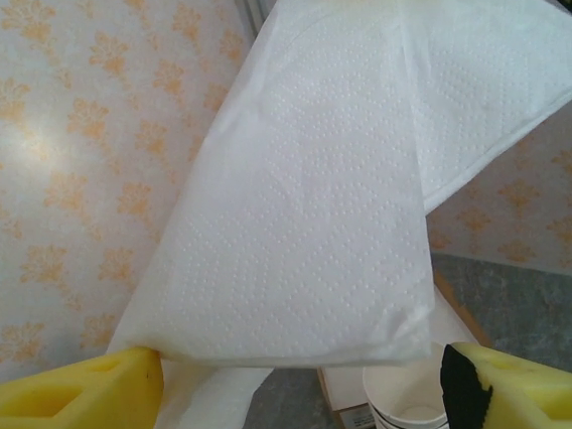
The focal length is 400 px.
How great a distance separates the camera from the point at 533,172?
0.595 m

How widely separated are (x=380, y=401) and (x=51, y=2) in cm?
55.4

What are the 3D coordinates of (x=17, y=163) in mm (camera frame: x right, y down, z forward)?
(-305, -58, 453)

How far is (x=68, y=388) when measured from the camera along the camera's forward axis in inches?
2.83

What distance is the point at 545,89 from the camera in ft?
0.285

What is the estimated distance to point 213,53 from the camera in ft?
2.140

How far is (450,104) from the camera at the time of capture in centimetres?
9.2

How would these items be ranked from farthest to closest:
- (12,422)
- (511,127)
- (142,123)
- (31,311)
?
(142,123) > (31,311) > (511,127) > (12,422)

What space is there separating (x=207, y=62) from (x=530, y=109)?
62.9 centimetres

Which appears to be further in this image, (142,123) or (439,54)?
(142,123)

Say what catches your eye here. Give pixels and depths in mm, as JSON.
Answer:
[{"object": "napkin", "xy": [318, 208], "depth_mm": 86}]

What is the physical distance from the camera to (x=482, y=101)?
8.9cm

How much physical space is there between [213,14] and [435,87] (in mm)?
640

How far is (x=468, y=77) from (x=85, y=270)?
0.544 m

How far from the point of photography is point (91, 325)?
0.541 meters

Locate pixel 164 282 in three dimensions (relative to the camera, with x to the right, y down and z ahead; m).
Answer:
(-0.027, 0.015, 0.089)

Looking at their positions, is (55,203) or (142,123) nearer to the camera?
(55,203)

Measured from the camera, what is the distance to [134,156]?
564mm
